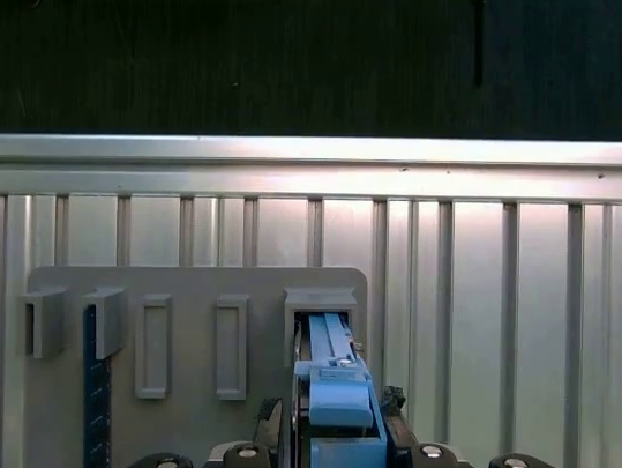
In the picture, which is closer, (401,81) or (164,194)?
(164,194)

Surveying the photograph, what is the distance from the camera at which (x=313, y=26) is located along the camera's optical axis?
3.578 ft

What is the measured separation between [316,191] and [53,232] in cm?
16.5

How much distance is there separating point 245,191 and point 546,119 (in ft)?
3.445

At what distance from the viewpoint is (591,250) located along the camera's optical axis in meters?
0.283

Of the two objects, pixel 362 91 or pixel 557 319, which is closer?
pixel 557 319

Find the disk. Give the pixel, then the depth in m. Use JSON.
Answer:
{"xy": [330, 347], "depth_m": 0.184}

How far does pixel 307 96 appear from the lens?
1.094 m

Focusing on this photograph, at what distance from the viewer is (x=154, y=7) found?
1091 mm

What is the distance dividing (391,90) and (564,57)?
428 mm

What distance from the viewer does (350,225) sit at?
28.1 centimetres

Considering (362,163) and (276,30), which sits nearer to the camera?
(362,163)

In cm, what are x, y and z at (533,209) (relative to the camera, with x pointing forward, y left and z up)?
(28.2, -13.7, 1.5)

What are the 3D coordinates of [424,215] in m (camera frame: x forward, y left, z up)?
(0.281, -0.069, 0.011)

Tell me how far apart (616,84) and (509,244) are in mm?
1091

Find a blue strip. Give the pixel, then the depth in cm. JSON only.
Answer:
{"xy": [97, 406], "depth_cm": 25.8}

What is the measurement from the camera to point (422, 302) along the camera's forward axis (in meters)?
0.282

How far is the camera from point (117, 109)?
1097 mm

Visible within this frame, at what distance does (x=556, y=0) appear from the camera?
3.588 ft
